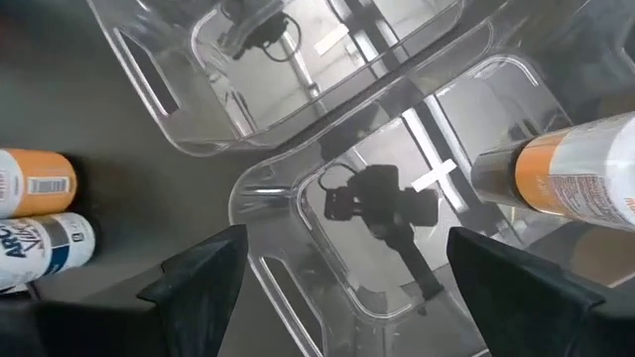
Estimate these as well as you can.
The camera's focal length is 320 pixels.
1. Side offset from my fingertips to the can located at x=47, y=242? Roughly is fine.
Left: 25 cm
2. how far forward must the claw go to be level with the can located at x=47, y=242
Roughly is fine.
Approximately 15 cm
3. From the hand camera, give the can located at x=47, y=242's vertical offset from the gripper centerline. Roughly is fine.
Down: 10 cm
